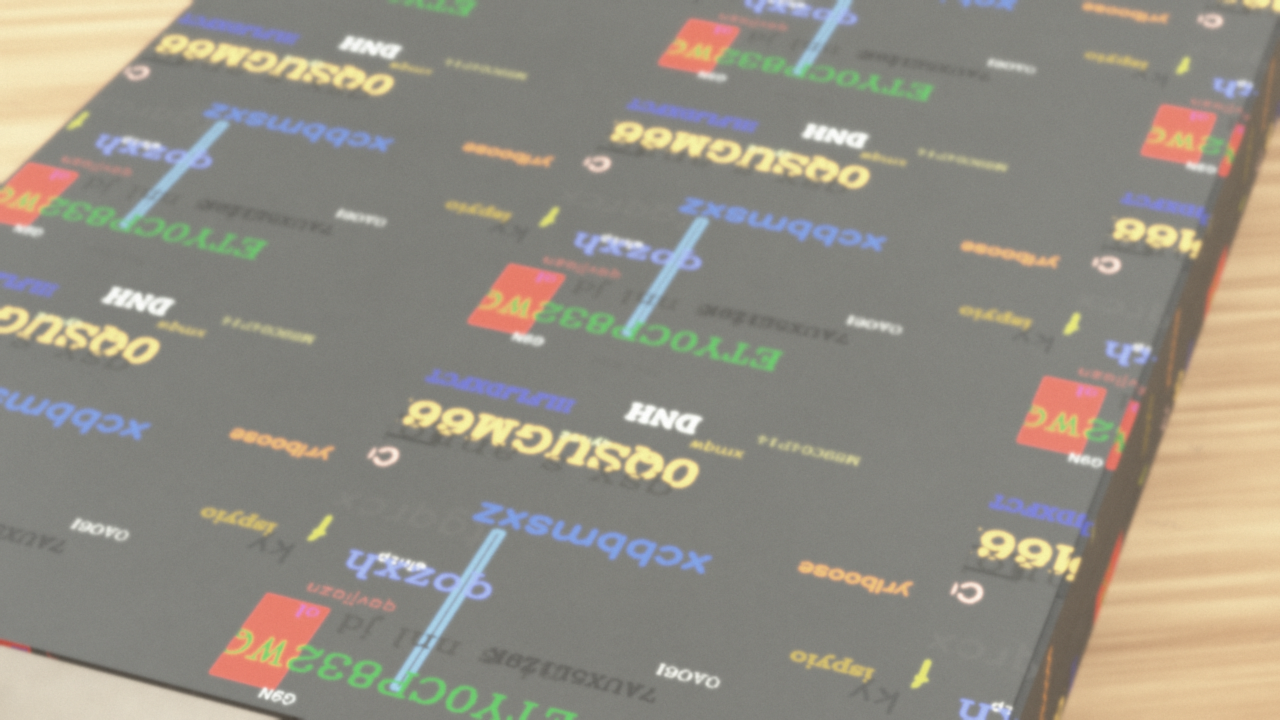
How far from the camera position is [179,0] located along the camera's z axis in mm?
493

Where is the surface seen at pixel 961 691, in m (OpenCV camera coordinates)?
(0.035, 0.036, 0.310)

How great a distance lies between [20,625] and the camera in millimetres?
318

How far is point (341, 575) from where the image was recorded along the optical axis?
1.069 feet

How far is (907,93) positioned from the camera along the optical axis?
0.417 m

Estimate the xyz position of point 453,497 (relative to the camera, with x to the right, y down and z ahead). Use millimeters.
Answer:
(-22, 16, 338)

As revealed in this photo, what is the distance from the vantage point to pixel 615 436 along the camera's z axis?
0.348 metres

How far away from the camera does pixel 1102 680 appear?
13.83 inches

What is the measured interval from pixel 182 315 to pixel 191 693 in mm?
72

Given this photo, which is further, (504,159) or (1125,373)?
(504,159)

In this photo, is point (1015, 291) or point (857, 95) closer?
point (1015, 291)

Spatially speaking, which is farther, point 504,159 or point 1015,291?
point 504,159

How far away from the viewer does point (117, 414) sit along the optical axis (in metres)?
0.351

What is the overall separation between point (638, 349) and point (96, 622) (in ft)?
0.265

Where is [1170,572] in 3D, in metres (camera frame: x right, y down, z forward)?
(0.068, 0.027, 0.368)

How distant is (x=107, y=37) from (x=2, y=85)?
2.2 cm

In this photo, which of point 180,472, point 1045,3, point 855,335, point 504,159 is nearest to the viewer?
point 180,472

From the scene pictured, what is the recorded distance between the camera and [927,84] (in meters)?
0.419

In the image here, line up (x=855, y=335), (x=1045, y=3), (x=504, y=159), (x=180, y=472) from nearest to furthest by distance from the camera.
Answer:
(x=180, y=472) < (x=855, y=335) < (x=504, y=159) < (x=1045, y=3)

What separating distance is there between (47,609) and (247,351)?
0.175ft

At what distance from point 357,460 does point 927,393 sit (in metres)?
0.071

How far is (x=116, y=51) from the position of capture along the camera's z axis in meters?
0.478
